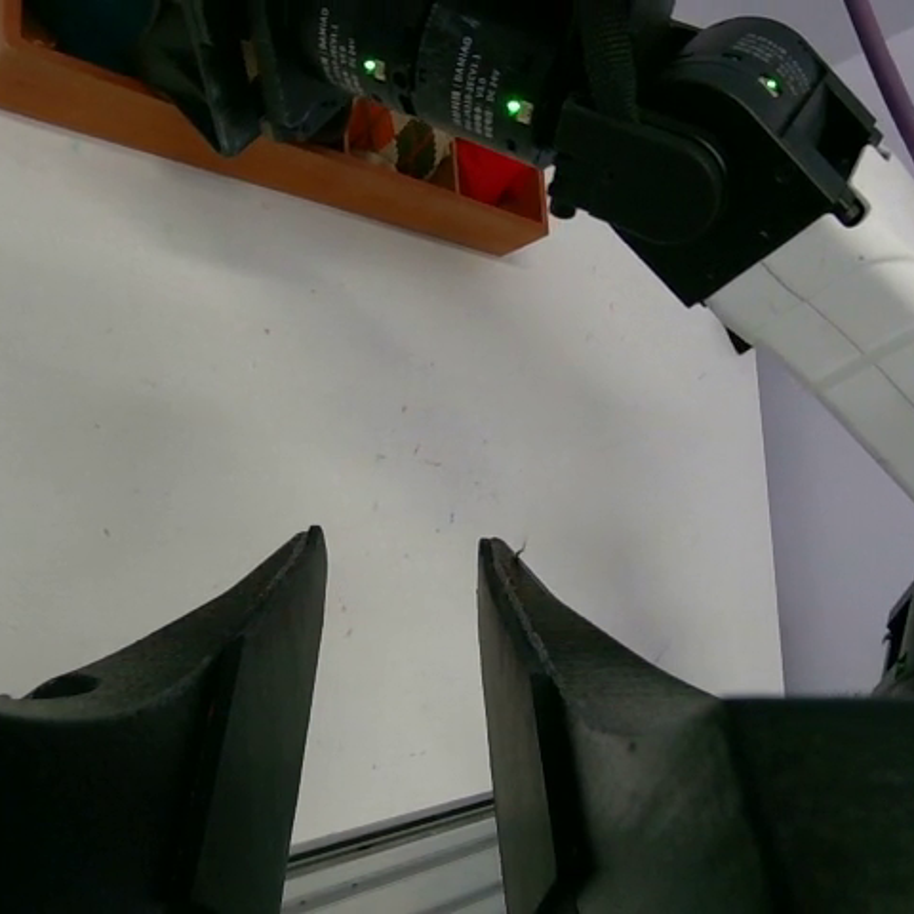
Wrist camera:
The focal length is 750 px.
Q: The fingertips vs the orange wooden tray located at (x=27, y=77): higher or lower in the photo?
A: Lower
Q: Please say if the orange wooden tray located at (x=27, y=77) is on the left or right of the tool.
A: Left
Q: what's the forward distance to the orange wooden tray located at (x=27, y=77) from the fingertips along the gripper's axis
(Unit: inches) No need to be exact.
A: 10 inches
